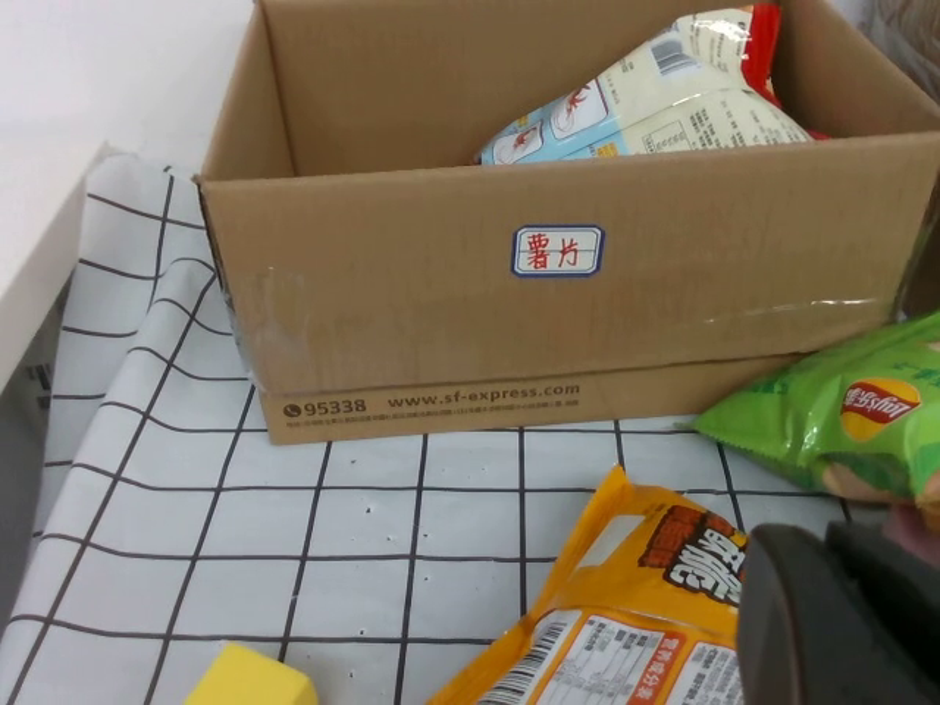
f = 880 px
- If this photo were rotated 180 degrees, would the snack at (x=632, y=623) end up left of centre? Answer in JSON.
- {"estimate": "yes"}
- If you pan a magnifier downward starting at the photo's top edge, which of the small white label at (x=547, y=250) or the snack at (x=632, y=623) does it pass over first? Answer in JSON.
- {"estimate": "the small white label"}
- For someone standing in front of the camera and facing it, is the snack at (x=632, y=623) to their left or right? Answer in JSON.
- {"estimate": "left"}
